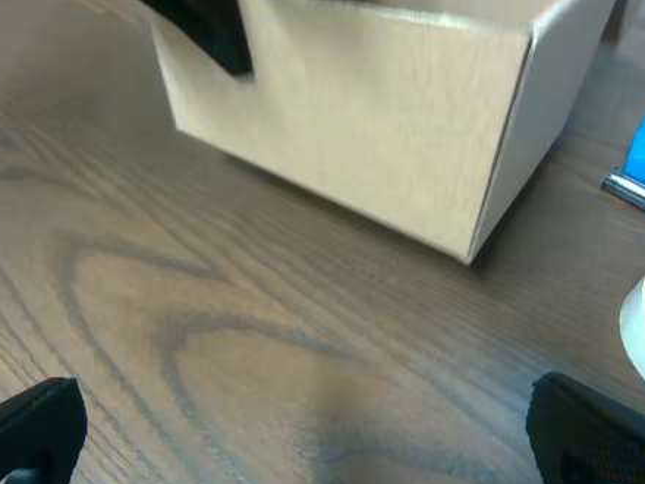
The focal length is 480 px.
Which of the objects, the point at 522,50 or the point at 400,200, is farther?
the point at 400,200

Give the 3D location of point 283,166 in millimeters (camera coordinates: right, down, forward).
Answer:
(-20, -39, 247)

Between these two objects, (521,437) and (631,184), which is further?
(631,184)

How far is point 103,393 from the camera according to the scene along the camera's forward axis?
22.3cm

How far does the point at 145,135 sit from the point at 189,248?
123 mm

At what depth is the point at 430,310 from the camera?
0.249 m

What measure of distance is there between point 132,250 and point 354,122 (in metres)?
0.160

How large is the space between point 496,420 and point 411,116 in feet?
0.449

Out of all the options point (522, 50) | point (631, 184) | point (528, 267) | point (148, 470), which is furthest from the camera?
point (631, 184)

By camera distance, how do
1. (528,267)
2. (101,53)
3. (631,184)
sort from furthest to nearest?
(101,53), (631,184), (528,267)

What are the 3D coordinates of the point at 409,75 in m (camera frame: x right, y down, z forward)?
(0.031, -0.060, 0.172)

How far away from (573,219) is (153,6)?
0.255 m

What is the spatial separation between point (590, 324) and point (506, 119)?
0.435ft

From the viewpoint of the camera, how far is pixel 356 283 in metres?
0.261

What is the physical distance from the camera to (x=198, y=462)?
0.665ft

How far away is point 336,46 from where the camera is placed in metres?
0.180

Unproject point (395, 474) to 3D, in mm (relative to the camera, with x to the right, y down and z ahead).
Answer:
(30, 96, 199)

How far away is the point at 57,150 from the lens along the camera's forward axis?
1.128 feet

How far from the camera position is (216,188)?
0.312 m

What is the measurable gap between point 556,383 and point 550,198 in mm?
238

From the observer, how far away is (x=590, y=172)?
314 mm

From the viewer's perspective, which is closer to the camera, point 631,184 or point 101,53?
point 631,184

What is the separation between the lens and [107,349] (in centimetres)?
23.8
